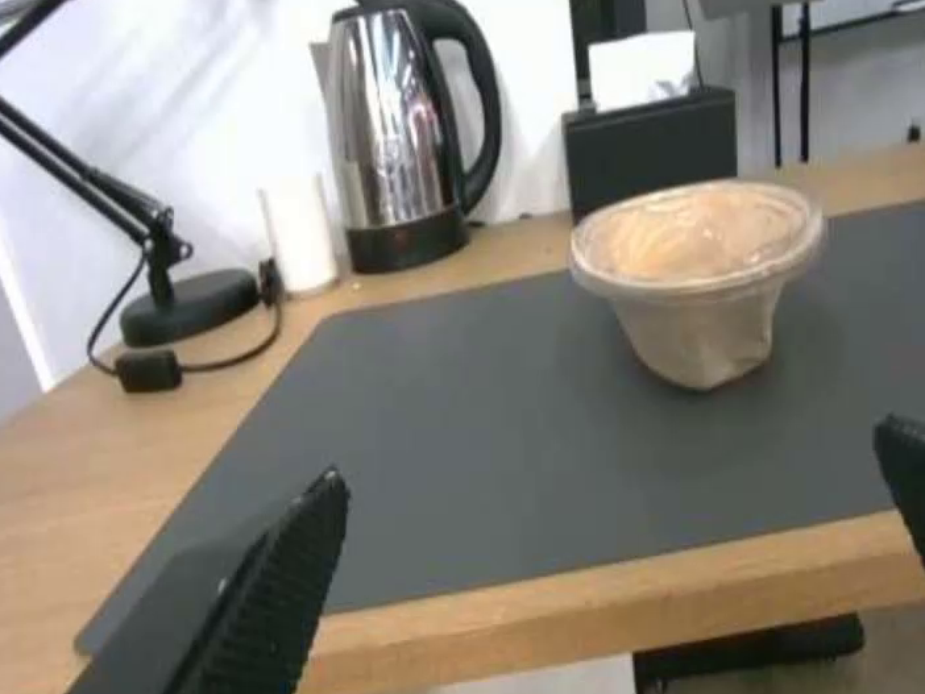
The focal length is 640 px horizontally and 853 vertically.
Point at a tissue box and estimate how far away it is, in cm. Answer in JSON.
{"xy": [656, 145], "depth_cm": 75.2}
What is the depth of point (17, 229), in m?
0.912
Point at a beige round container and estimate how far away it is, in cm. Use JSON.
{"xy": [700, 296], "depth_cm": 31.7}
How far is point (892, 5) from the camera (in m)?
2.570
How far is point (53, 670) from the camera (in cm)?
27.3
